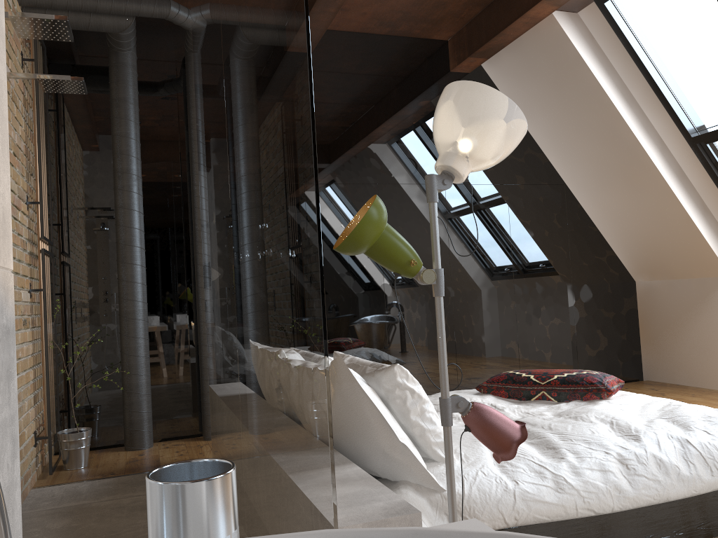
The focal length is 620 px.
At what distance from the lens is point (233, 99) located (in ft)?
8.34

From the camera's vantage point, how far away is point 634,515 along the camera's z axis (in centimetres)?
228

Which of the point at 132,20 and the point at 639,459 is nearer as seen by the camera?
the point at 639,459

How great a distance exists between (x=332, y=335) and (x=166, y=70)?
2542 millimetres

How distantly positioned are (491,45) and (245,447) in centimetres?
404

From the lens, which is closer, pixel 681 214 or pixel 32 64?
pixel 32 64

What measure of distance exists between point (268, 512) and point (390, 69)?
173 inches

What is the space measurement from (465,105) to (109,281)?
3.83 m

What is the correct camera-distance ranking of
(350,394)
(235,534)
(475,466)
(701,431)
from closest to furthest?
(235,534)
(350,394)
(475,466)
(701,431)

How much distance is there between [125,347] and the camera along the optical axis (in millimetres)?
4514

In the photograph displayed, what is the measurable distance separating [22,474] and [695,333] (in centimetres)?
547

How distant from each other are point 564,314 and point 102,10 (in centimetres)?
469

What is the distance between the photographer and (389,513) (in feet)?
4.83

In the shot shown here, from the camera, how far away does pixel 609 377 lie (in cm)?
345

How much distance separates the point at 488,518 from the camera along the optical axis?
2.07 metres

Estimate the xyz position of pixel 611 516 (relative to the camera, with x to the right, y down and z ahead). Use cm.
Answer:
(91, 90, 225)

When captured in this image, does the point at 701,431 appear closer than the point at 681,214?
Yes

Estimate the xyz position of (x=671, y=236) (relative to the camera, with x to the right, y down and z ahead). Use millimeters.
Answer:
(2792, -291, 5558)

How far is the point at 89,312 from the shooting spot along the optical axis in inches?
184

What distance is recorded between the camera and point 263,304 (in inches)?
83.0

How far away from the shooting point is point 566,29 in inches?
194

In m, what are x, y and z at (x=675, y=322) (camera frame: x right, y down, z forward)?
(3.01, 0.51, 5.92)

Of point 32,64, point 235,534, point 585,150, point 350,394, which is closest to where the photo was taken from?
point 235,534
